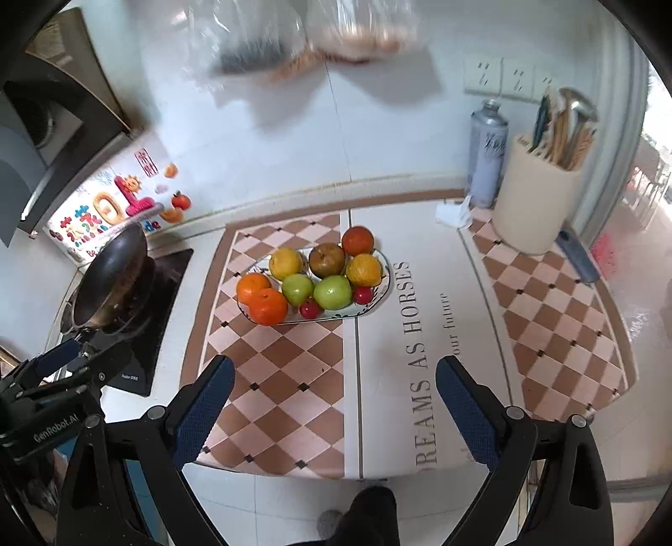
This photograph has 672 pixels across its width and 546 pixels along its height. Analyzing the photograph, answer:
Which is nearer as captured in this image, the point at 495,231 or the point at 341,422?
the point at 341,422

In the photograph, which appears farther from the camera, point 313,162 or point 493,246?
point 313,162

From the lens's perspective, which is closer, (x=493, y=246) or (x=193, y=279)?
(x=493, y=246)

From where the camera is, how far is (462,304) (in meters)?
0.40

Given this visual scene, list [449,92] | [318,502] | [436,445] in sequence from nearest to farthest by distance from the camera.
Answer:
[436,445] < [449,92] < [318,502]

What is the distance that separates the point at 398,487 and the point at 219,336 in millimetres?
945

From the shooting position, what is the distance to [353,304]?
429 mm

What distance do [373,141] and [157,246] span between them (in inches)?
28.07

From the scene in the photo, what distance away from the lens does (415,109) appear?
0.42 m

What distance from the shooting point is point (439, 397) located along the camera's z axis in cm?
32.4

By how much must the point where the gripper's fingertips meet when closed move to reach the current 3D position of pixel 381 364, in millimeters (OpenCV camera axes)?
(69, 82, 242)

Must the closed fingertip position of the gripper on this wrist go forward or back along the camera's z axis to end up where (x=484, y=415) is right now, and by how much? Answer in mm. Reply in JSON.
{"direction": "back", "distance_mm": 60}

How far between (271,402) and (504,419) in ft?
1.20

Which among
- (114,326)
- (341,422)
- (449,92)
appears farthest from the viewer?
(114,326)

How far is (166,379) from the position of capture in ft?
1.37

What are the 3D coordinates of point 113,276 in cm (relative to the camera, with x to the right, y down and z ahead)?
(-63.3, -2.6, 54.2)

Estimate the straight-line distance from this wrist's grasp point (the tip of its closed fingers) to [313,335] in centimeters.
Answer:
29.9

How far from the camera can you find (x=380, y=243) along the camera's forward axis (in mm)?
511

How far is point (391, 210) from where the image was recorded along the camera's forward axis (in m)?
0.56

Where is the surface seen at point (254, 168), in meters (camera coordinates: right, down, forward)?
(-0.184, -0.268, 0.536)

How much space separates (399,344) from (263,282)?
0.822ft

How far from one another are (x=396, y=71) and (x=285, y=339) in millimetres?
535

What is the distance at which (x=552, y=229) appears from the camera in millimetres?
353

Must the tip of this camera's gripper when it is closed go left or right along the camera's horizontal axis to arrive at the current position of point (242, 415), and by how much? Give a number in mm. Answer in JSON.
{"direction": "left", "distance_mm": 147}

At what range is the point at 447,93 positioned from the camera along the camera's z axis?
378 mm

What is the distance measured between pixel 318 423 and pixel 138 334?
0.49m

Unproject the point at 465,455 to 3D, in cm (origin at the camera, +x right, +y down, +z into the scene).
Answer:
(17.9, 23.2, 26.4)
